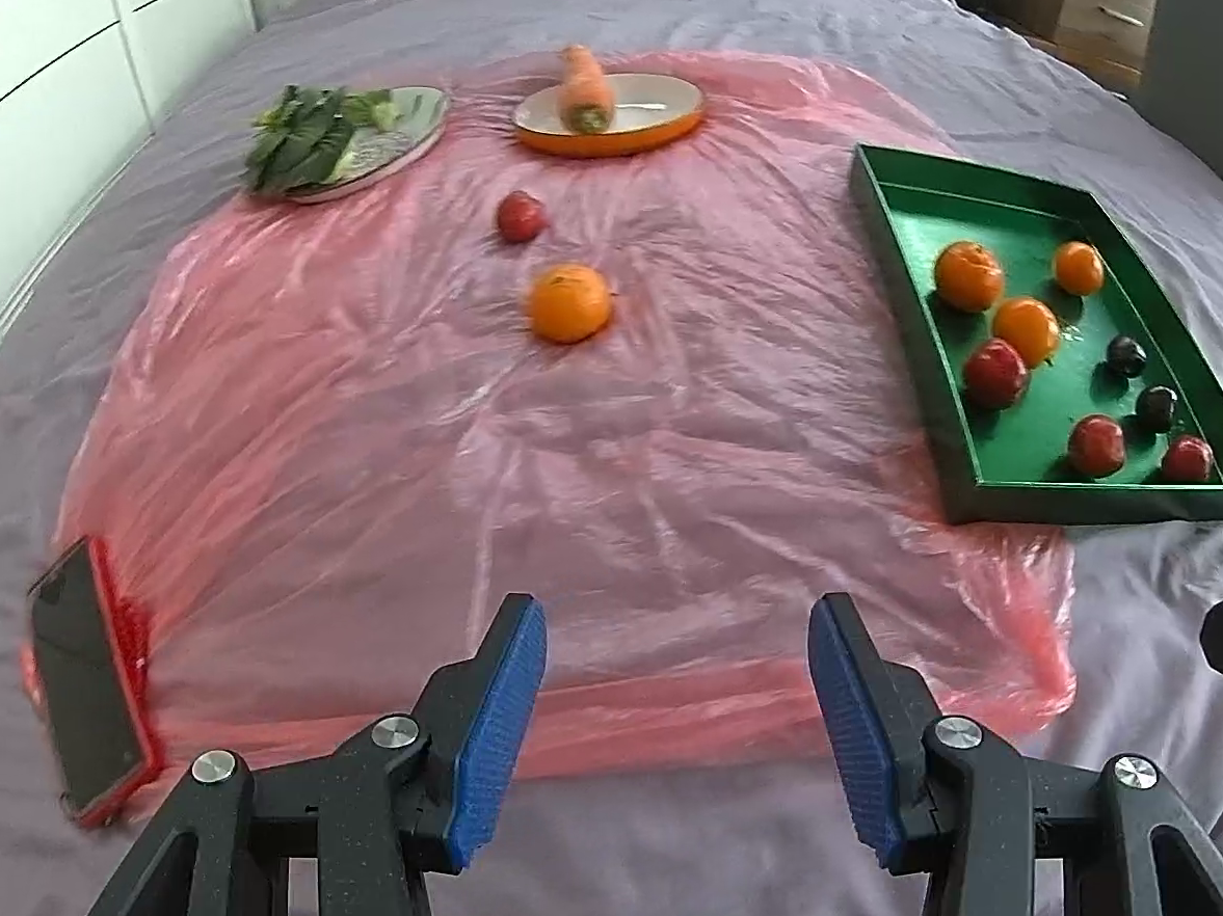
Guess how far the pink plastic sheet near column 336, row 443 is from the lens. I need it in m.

0.29

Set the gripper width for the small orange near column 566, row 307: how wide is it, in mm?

47

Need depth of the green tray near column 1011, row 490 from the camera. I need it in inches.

10

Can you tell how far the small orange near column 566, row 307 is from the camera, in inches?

13

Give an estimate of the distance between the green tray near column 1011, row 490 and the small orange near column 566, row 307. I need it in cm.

24

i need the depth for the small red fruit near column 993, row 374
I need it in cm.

29

